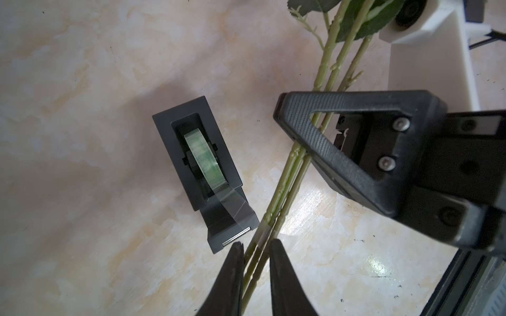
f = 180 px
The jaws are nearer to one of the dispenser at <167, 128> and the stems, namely the stems.
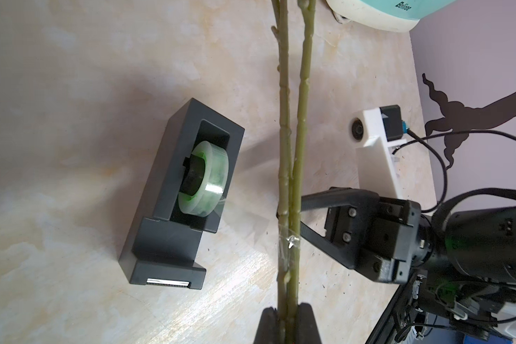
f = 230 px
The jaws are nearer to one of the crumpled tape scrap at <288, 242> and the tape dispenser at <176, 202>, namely the crumpled tape scrap.
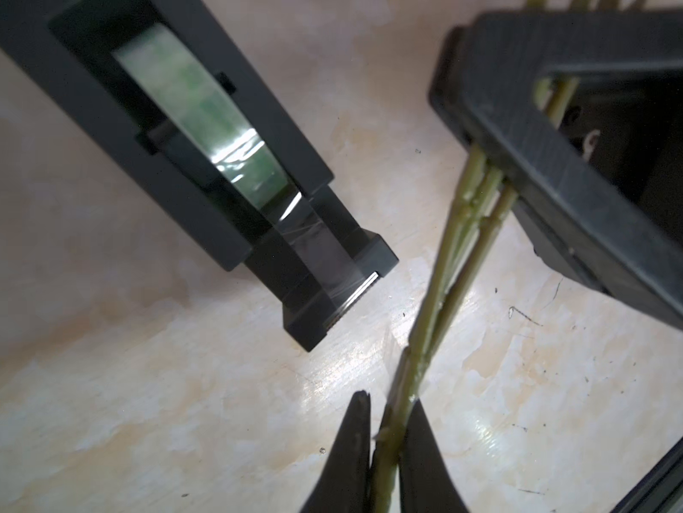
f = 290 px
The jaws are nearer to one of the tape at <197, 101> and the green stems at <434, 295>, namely the green stems.
